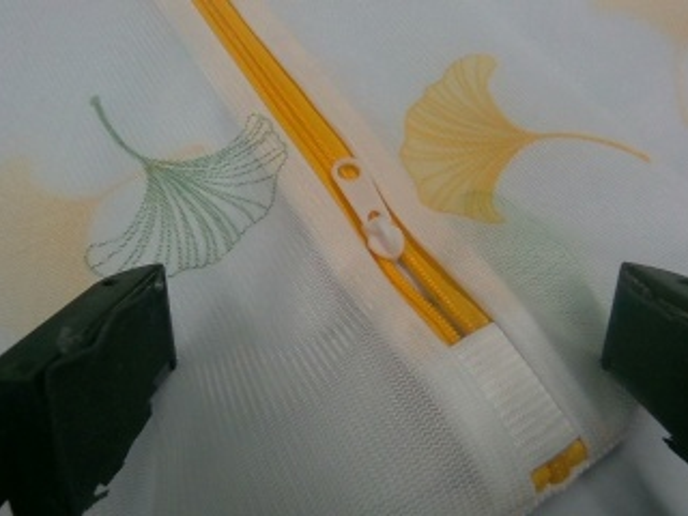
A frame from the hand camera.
Q1. is the surface at column 37, row 170 closer than 5.8 inches to the camera
Return a boolean.
A1. True

Q2. What's the z-distance of the surface at column 512, row 252 from the camera, in inches? Roughly is fine. Write numbers in words.
A2. Four inches

Q3. How far is the surface at column 16, row 306 from where the picture was taken, in inches? Roughly is fine. Write numbers in words.
A3. Four inches

Q4. Checking: how far is the surface at column 495, row 185 from the surface at column 16, row 306, in inches? Roughly is fine. Write numbers in words.
A4. Four inches

Q5. What's the depth of the surface at column 495, row 185 in this frame, in inches? Roughly is fine. Write numbers in words.
A5. Four inches

Q6. is the camera less than 2 inches away from the surface at column 93, row 147
Return a boolean.
A6. False

Q7. how far apart the surface at column 512, row 252 and the surface at column 194, row 291
(Unit: inches) Roughly is fine. Write numbers in words.
A7. Three inches

